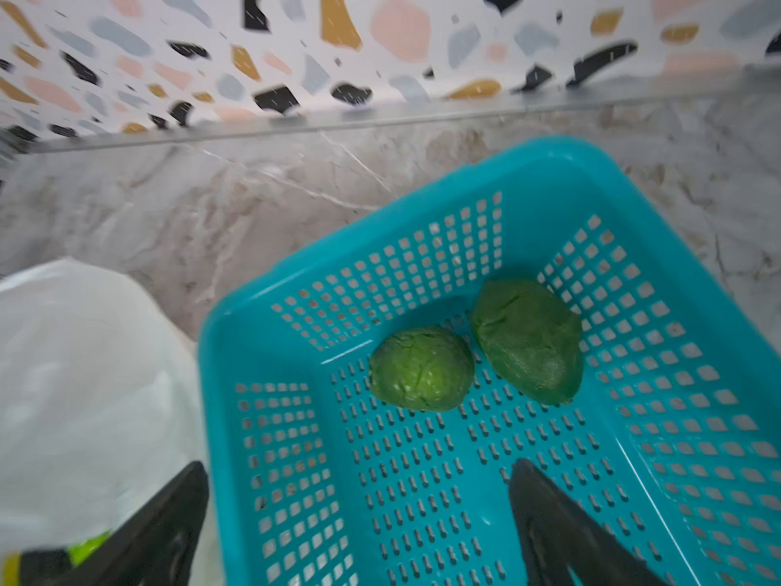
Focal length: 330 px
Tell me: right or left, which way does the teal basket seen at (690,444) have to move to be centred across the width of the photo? Left.
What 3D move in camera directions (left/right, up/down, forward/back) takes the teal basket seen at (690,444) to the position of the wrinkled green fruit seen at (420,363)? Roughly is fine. 135 millimetres left, 31 millimetres up, 45 millimetres forward.
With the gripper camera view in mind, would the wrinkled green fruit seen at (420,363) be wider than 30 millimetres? Yep.
